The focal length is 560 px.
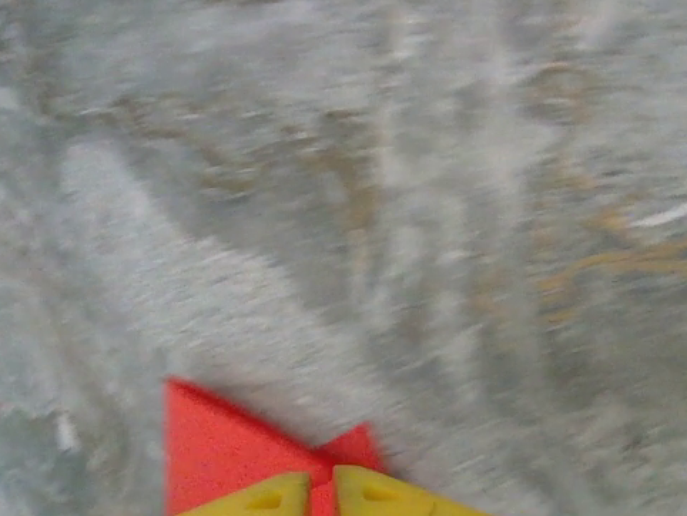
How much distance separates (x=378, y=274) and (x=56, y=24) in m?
0.191

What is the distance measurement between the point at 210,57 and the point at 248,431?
10.8cm

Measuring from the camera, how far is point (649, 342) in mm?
93

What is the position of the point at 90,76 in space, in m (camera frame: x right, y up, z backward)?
(-0.097, 0.070, -0.212)

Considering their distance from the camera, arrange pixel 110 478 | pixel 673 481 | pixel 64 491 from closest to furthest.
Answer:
pixel 673 481 < pixel 110 478 < pixel 64 491

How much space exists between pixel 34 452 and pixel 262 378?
194 millimetres

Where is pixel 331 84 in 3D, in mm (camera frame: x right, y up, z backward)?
(-3, 41, -134)

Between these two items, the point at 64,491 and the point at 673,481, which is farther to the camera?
the point at 64,491

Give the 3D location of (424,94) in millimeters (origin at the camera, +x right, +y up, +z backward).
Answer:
(17, 34, -118)

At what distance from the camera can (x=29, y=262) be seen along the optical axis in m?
0.263

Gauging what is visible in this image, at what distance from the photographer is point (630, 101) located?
9.4 centimetres

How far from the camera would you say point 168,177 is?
0.180 m

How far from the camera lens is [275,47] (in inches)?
5.74

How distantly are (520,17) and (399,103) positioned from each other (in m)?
0.029

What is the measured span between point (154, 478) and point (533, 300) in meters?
0.158

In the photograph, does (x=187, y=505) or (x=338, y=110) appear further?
(x=187, y=505)

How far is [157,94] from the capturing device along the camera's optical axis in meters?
0.182

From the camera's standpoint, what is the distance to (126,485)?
0.213 m

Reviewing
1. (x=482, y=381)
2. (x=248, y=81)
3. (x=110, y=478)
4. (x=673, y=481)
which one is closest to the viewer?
(x=673, y=481)

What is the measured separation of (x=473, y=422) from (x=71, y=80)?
8.01 inches

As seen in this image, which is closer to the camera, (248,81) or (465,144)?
(465,144)

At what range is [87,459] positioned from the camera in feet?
0.768

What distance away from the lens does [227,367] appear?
166 millimetres
